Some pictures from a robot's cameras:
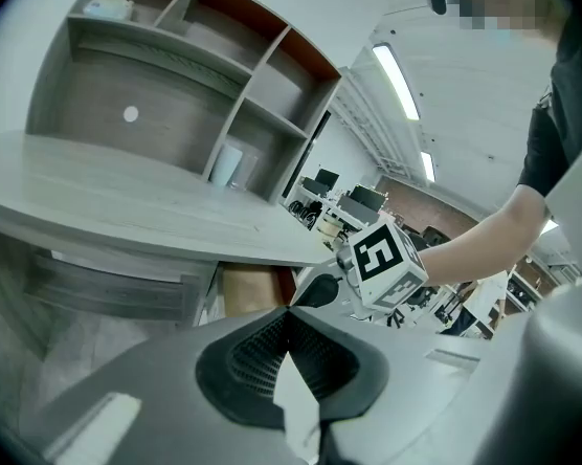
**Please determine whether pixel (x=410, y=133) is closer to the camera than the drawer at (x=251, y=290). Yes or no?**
no

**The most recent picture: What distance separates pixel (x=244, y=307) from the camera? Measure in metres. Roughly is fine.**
0.3 meters

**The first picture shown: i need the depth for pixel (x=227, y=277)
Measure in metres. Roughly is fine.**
0.3 meters

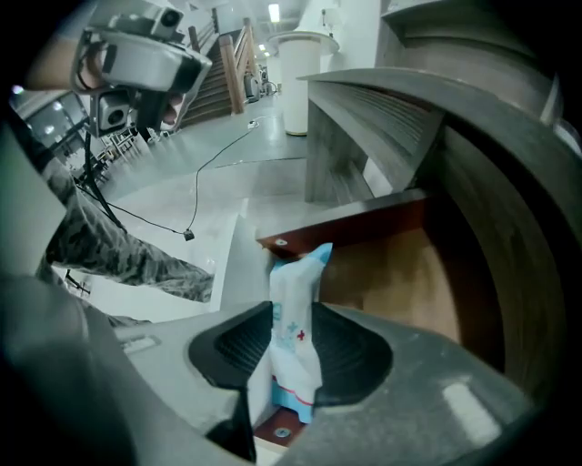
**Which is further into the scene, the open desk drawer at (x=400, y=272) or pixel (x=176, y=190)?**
pixel (x=176, y=190)

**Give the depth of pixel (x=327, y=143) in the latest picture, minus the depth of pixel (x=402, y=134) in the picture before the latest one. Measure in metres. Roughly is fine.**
-2.1 meters

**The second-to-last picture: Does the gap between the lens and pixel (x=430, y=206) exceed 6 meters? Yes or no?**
no

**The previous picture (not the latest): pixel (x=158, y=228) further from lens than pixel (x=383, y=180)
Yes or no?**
no

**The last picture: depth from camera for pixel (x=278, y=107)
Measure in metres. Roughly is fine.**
1.5 meters

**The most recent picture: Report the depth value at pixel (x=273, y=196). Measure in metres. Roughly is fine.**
1.0 meters

